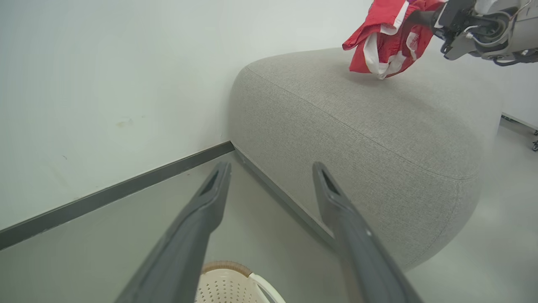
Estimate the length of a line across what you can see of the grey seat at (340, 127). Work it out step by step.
Real span ≈ 49.7 cm
Edges: (233, 86), (479, 182)
Apparent span = √((479 - 233)² + (182 - 86)²) = 264 px
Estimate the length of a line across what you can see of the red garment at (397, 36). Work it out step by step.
Real span ≈ 12.1 cm
Edges: (367, 15), (422, 54)
Apparent span = √((422 - 367)² + (54 - 15)²) = 67 px
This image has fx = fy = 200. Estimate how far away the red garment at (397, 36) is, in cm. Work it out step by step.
Distance = focal length × real span / apparent span = 200 × 12.1 / 67 = 36.1 cm
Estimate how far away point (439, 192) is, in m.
0.27
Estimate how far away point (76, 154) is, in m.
0.41
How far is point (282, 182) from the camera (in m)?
0.47
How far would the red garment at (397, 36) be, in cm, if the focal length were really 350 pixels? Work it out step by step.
Distance = focal length × real span / apparent span = 350 × 12.1 / 67 = 63.2 cm
